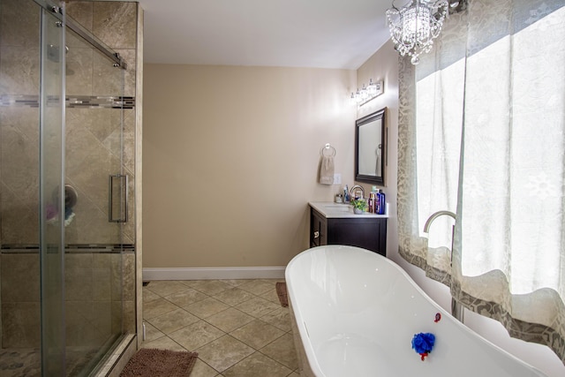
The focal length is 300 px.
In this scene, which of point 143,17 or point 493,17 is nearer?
point 493,17

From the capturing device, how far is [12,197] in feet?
5.01

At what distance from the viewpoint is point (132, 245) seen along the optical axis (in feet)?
7.02

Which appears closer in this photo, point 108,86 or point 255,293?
point 108,86

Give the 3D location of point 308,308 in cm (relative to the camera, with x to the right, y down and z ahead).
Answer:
(18, 81, 202)

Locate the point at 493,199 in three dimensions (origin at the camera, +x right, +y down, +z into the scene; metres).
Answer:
(0.89, 0.05, 1.27)

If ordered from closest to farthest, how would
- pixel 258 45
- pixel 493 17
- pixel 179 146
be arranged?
pixel 493 17 → pixel 258 45 → pixel 179 146

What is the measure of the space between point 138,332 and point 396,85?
2.72m

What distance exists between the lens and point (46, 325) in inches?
53.5

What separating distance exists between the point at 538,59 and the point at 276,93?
263 cm

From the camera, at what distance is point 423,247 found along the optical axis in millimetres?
1858

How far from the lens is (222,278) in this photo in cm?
347

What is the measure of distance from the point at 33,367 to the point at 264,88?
2987 millimetres

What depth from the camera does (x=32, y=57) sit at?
143 centimetres

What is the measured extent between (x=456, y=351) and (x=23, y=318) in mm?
2148

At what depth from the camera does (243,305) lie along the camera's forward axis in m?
2.86

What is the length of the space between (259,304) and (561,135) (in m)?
2.54

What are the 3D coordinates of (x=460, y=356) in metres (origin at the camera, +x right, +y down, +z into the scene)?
(0.78, 0.74, 1.32)

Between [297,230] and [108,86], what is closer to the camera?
[108,86]

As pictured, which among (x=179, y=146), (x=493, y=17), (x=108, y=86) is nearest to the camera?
(x=493, y=17)

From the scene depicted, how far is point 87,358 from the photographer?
1730 mm

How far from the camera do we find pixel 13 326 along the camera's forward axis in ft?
5.43

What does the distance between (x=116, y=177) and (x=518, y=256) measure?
2.27m
